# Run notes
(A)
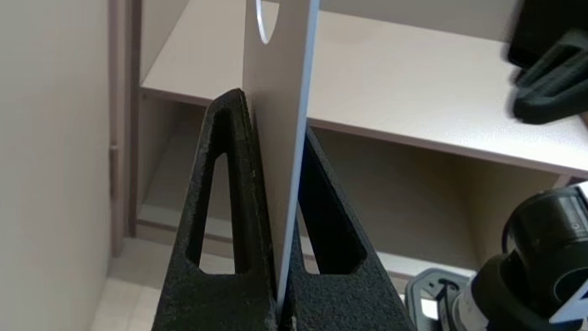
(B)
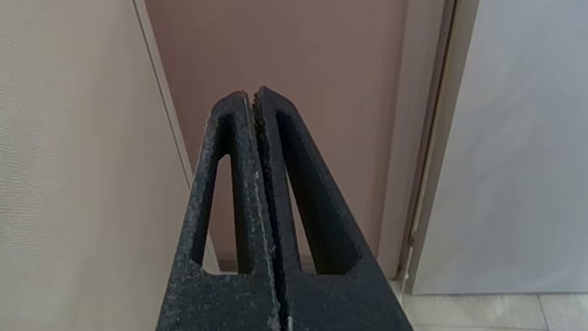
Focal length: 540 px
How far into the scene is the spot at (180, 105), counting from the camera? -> 65 cm
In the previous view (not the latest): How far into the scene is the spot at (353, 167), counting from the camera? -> 147 cm
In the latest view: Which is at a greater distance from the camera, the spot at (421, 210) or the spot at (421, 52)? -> the spot at (421, 210)
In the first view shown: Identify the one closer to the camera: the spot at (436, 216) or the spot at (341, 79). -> the spot at (341, 79)
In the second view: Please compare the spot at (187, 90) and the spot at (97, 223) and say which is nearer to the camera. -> the spot at (97, 223)
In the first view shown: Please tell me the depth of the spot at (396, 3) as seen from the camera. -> 139 cm
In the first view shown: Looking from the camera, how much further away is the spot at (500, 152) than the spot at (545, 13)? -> 70 cm
